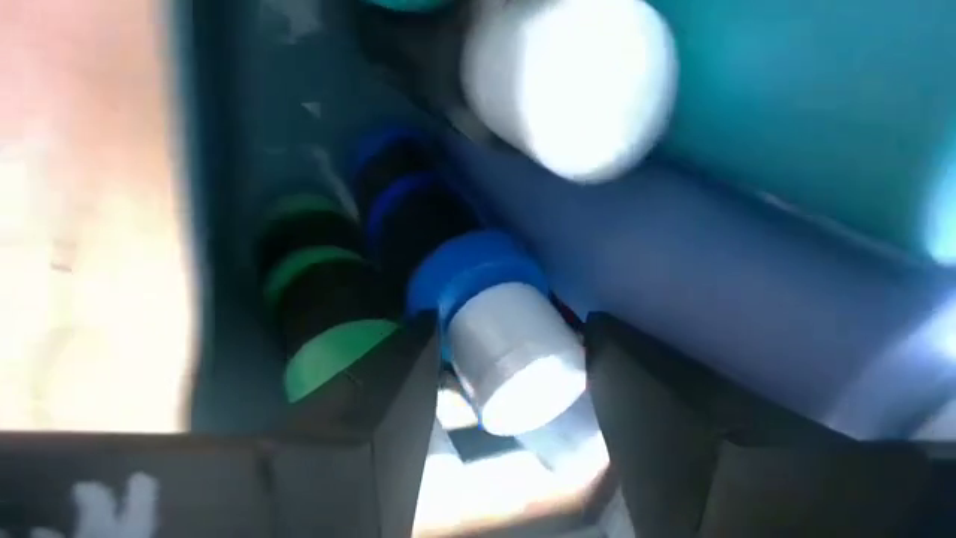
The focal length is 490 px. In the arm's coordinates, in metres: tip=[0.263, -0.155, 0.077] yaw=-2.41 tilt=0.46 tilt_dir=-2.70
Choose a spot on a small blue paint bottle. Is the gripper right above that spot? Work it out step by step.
Small blue paint bottle: at (501, 336)
Spot straight below the gripper: (520, 354)
Error right in the picture ≈ -0.010 m
Error up in the picture ≈ 0.012 m
Picture right, in the arm's axes = (cos(yaw), sin(yaw)) = (cos(-2.41), sin(-2.41)) = (-0.744, -0.668)
Picture up, in the arm's axes = (-sin(yaw), cos(yaw)) = (0.668, -0.744)
Move = error right × picture right + error up × picture up = -0.010 × (-0.744, -0.668) + 0.012 × (0.668, -0.744) = (0.015, -0.002) m
Target = tip + move = (0.263, -0.155) + (0.015, -0.002) = (0.278, -0.157) m
Distance to move = √(0.015² + (-0.002)²) = 0.015 m
Lined up (within 0.02 m)? 0.015 < 0.02, so yes
